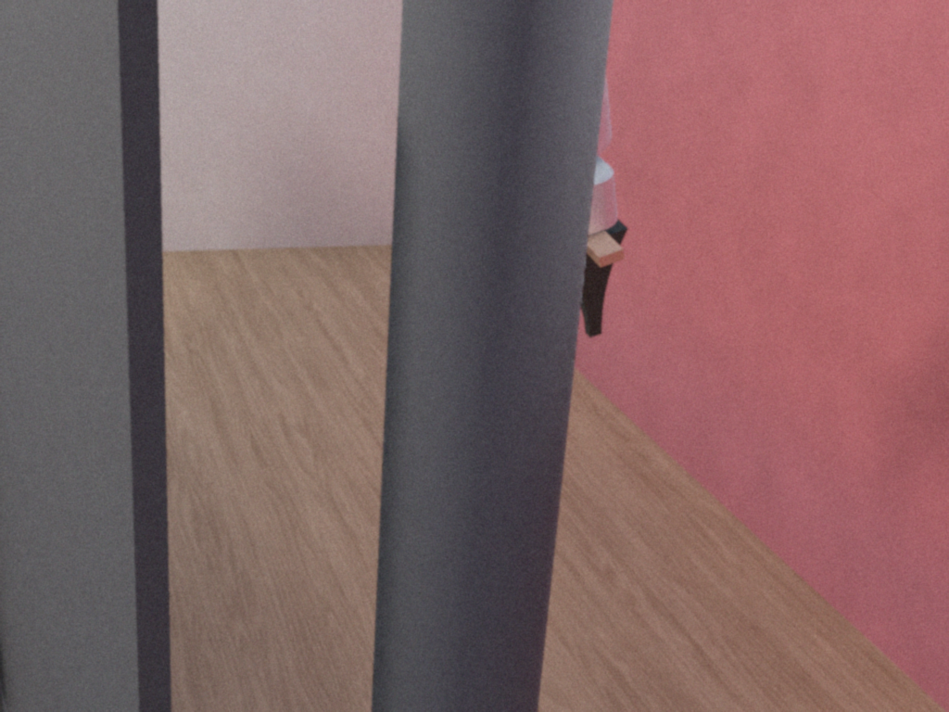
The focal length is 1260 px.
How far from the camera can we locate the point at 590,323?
60.0 cm

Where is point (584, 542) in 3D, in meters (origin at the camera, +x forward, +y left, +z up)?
(0.941, -0.082, -0.140)

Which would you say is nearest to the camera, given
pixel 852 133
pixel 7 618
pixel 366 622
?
pixel 7 618

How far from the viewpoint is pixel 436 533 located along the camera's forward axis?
288mm

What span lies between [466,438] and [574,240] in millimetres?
49

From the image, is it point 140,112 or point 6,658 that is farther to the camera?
point 6,658

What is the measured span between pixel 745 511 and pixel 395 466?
94.7cm

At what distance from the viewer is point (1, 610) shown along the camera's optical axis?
1.845ft

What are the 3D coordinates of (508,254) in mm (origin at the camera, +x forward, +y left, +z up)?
(261, -7, 21)

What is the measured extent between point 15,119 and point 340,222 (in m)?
1.232

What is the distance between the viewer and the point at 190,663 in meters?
0.768

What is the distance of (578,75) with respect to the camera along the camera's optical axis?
0.253m

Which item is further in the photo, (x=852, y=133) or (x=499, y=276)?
(x=852, y=133)

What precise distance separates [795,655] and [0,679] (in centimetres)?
49.4

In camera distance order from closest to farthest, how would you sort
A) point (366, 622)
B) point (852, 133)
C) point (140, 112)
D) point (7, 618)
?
1. point (140, 112)
2. point (7, 618)
3. point (366, 622)
4. point (852, 133)

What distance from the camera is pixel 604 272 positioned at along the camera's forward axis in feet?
1.913

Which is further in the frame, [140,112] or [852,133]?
[852,133]

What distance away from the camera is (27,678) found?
505 millimetres

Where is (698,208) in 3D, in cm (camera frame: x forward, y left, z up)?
(123.9, -22.1, 14.6)

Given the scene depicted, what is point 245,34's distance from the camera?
147.7cm

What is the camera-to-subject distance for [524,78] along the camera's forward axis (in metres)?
0.247

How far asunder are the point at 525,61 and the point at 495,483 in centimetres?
9.3

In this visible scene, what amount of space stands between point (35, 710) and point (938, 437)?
2.233ft
